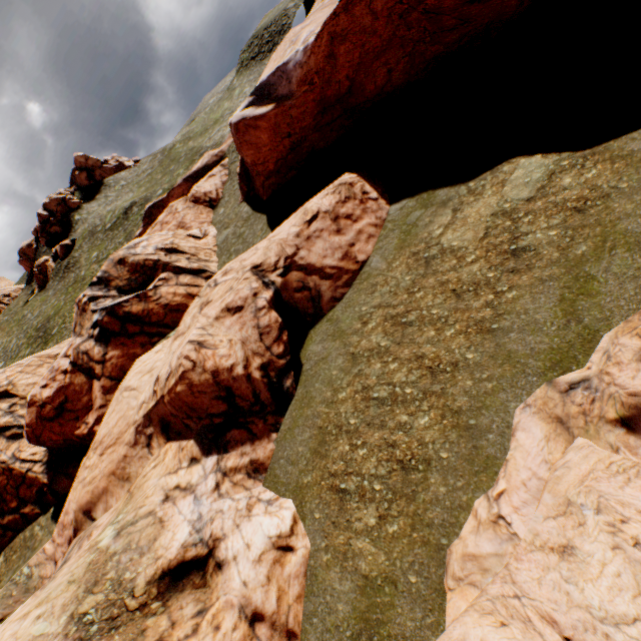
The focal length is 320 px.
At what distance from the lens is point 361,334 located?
1274 centimetres

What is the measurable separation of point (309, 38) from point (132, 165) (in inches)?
2495

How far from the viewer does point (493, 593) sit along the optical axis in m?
5.77

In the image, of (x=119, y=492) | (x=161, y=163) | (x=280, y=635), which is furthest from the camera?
(x=161, y=163)

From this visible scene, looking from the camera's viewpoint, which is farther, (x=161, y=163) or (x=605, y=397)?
(x=161, y=163)

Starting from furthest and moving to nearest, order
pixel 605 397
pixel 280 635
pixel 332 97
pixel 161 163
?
1. pixel 161 163
2. pixel 332 97
3. pixel 280 635
4. pixel 605 397

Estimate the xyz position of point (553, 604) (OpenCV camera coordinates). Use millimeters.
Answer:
(3638, 4437, 5008)

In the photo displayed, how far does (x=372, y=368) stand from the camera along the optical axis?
1157 cm

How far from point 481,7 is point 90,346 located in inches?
1132

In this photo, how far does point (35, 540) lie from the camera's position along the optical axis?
19250 mm

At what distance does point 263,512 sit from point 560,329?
10391 mm

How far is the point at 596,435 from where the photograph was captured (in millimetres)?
6164

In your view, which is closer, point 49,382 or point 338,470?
point 338,470

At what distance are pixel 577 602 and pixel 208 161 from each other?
42833 mm

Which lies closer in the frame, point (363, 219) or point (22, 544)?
point (363, 219)

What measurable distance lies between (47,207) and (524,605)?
82577 millimetres

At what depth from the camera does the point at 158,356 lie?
18172 mm

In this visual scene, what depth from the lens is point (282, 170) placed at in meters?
24.0

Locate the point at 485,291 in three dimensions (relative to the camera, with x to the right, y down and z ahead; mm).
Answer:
(5414, -938, 10531)

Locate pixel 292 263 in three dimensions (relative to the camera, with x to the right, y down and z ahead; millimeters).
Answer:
(-1287, -2644, 14977)

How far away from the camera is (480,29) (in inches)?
669

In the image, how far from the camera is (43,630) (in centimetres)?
818

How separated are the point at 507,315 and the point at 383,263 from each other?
5824 mm
